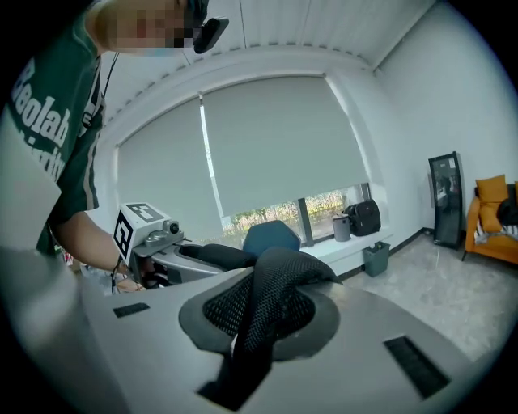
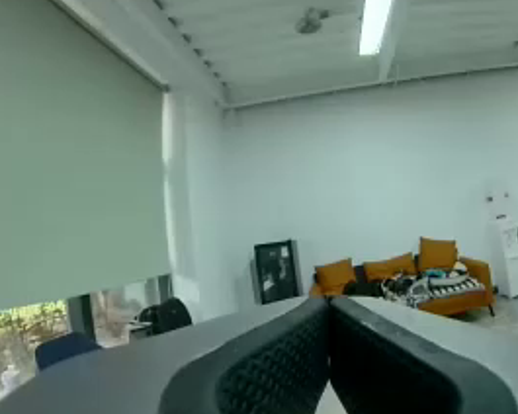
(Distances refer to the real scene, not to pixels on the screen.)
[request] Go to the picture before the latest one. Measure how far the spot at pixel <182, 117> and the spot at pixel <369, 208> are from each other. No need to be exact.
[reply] About 2.7 m, straight-line.
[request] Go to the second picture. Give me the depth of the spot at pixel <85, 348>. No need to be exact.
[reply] Roughly 1.4 m from the viewpoint.
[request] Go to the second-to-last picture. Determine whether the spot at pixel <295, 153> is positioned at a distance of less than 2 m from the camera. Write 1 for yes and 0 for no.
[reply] 1
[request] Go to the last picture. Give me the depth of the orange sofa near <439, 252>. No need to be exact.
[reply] I'd estimate 3.1 m.
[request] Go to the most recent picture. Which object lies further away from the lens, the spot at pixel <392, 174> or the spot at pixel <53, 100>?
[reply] That's the spot at pixel <392, 174>.
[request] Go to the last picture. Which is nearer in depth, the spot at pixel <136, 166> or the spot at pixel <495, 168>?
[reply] the spot at pixel <136, 166>
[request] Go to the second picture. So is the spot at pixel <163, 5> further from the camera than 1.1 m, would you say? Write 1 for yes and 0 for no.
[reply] 1
